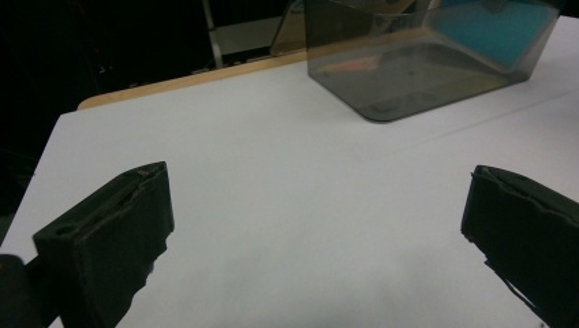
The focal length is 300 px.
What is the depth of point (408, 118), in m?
0.298
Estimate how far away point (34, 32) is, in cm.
115.2
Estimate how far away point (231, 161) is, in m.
0.264
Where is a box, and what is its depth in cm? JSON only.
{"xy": [425, 62], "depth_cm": 26.6}
